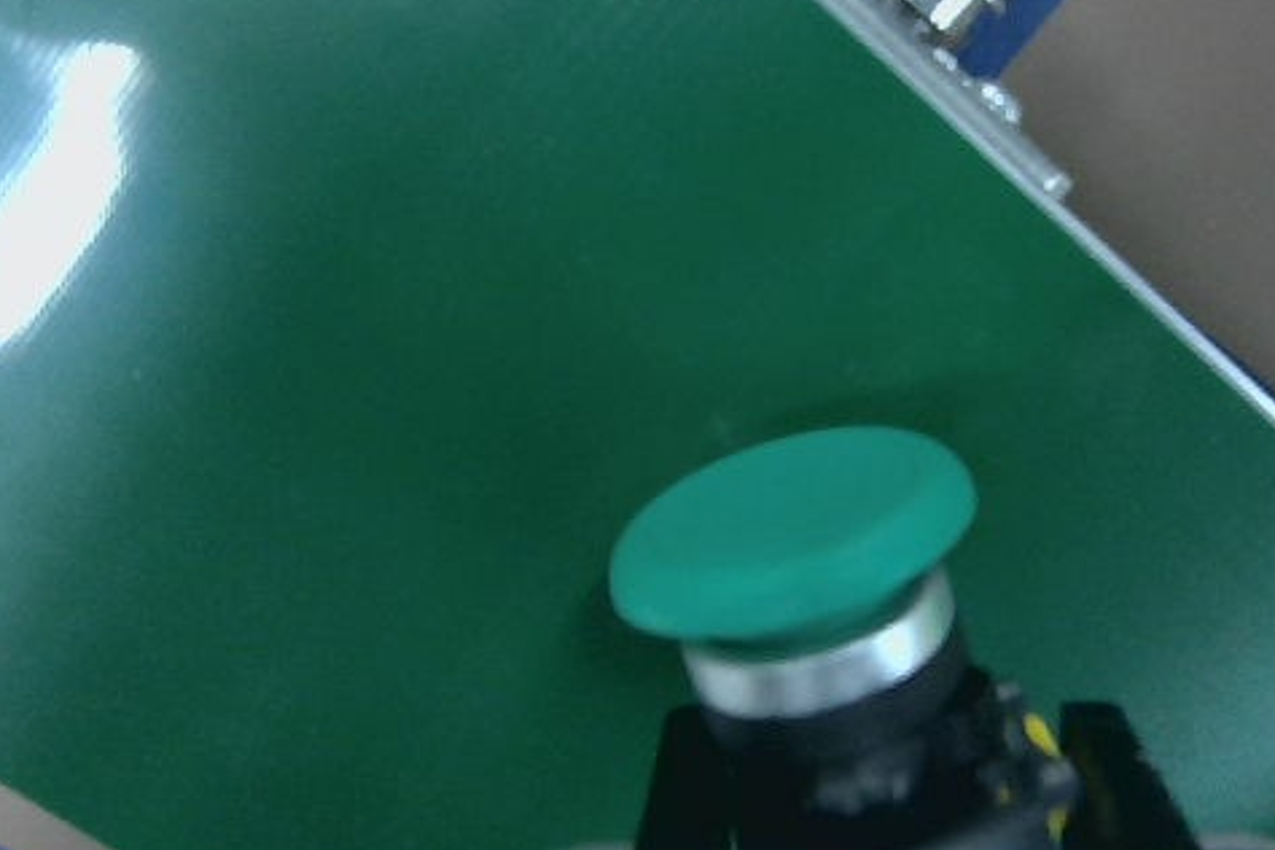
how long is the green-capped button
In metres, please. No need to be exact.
0.04
